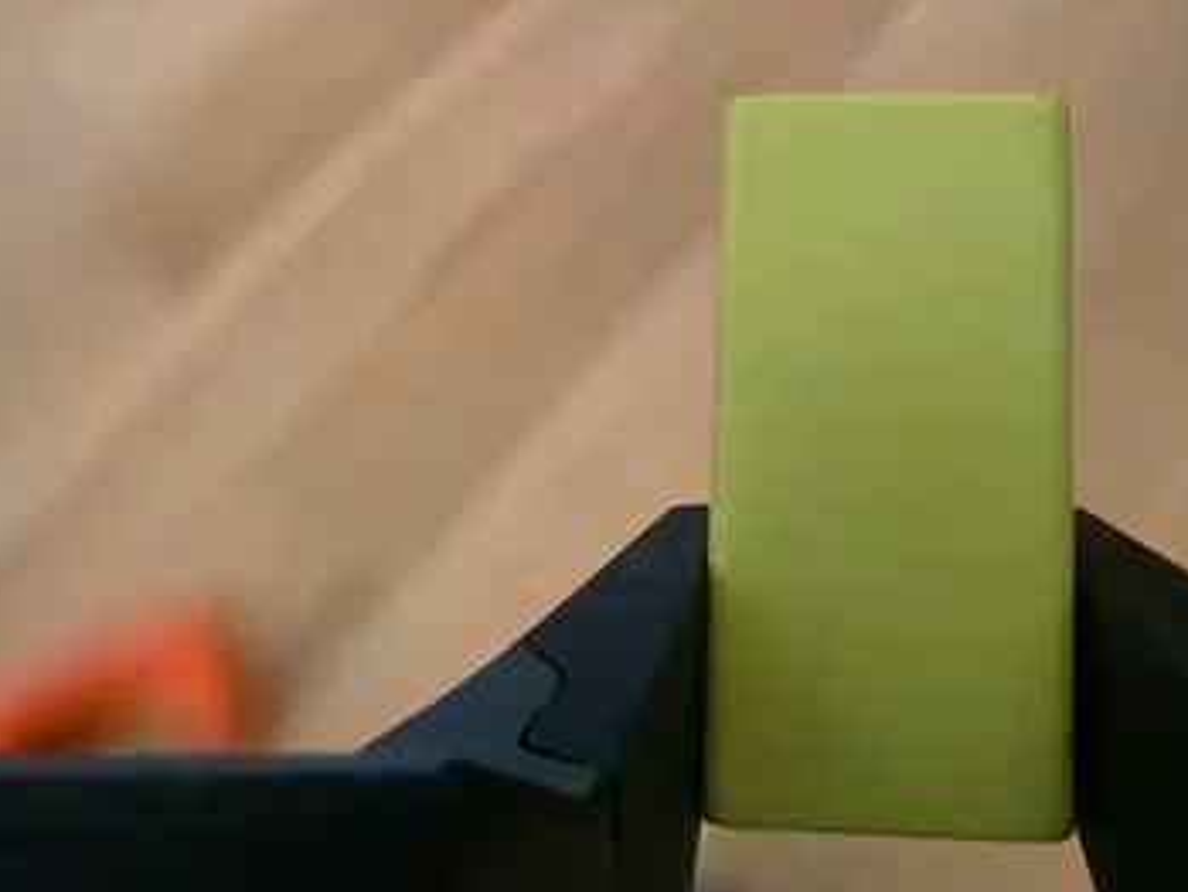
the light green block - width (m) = 0.028
